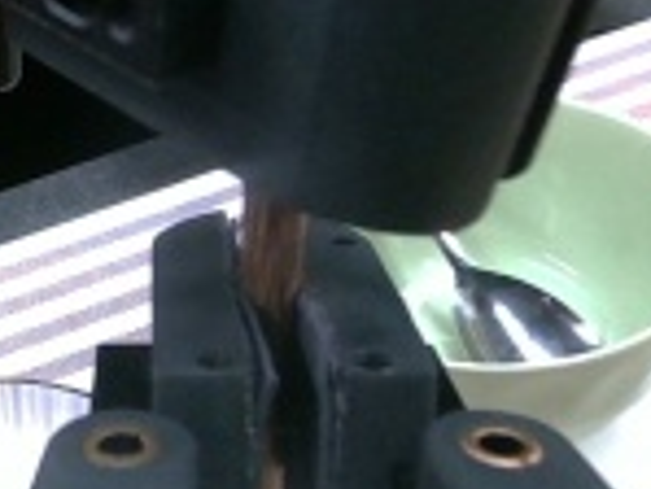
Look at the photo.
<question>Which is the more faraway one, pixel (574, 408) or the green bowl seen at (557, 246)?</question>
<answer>green bowl seen at (557, 246)</answer>
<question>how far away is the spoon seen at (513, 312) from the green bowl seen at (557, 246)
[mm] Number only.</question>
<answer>39</answer>
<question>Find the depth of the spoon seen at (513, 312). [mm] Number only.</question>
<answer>291</answer>
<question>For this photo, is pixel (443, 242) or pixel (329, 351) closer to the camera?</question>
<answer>pixel (329, 351)</answer>
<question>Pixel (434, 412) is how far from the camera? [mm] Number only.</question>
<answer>98</answer>
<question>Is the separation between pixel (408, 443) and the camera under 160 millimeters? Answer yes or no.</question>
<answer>Yes.</answer>
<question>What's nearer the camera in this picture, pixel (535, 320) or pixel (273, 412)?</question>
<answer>pixel (273, 412)</answer>
